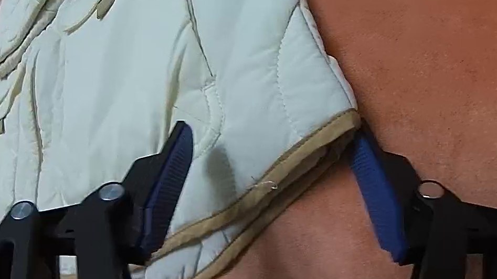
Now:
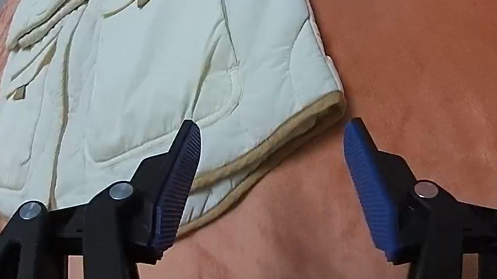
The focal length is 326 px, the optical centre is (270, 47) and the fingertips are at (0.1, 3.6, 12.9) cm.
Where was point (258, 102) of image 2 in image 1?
[244, 131]
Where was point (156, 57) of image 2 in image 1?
[117, 80]
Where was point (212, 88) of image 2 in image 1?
[186, 115]
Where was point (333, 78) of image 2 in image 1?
[343, 90]
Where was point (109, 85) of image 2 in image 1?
[75, 117]
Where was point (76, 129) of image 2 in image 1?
[51, 168]
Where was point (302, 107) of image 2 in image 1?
[301, 136]
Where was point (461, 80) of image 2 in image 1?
out of view
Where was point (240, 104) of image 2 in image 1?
[222, 133]
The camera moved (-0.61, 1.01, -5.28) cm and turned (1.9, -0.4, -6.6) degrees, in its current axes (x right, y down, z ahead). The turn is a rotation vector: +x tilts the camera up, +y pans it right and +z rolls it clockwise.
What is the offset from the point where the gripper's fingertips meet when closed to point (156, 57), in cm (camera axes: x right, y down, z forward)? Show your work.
Match in image 1: (117, 80)
Lens distortion: too large to triangulate
Estimated depth ≈ 21.6 cm
Right of the camera ≈ -7.9 cm
Down from the camera ≈ 0.7 cm
From the fingertips = (right, down, depth) - fingertips = (-7.9, 0.7, 21.6) - (0.1, 3.6, 12.9) = (-8.0, -2.9, 8.7) cm
If I closed now, would that point be between the fingertips? no
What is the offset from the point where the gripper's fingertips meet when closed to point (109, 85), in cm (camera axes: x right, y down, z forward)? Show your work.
Match in image 1: (75, 117)
Lens distortion: too large to triangulate
Estimated depth ≈ 23.3 cm
Right of the camera ≈ -12.6 cm
Down from the camera ≈ 3.0 cm
From the fingertips = (right, down, depth) - fingertips = (-12.6, 3.0, 23.3) - (0.1, 3.6, 12.9) = (-12.7, -0.6, 10.4) cm
If I closed now, would that point be between the fingertips? no
